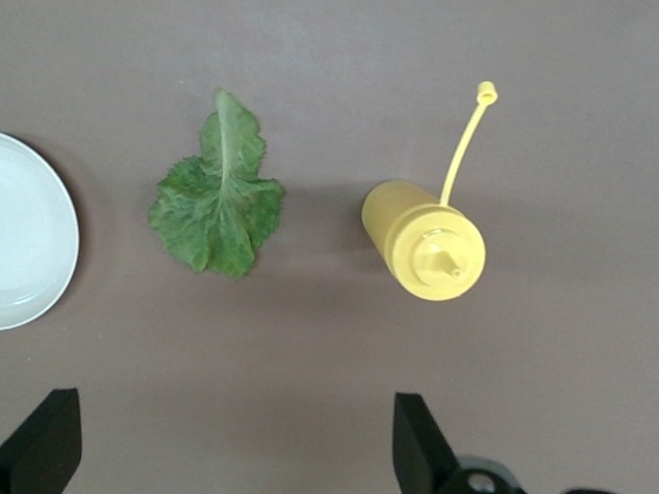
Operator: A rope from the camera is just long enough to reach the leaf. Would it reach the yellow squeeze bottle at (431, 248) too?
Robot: Yes
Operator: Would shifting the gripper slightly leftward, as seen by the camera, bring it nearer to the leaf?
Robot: Yes
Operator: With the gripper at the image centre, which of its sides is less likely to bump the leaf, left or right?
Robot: Right
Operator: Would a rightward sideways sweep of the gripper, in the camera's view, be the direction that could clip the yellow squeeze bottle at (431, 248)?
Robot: Yes
